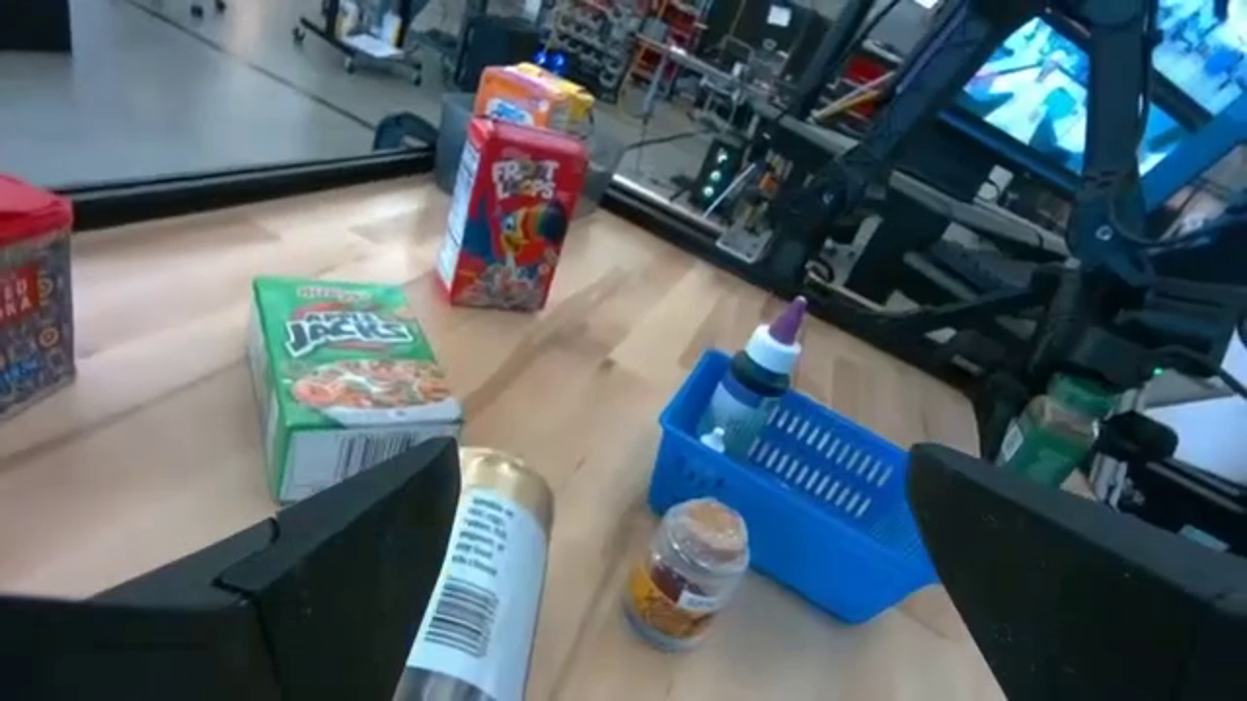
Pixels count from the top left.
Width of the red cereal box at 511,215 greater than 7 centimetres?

Yes

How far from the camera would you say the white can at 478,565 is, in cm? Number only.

22.4

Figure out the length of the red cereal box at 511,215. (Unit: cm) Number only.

14.7

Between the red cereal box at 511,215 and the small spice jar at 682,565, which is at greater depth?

red cereal box

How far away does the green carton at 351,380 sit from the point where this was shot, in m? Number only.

0.312

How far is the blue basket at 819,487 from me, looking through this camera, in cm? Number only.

45.6

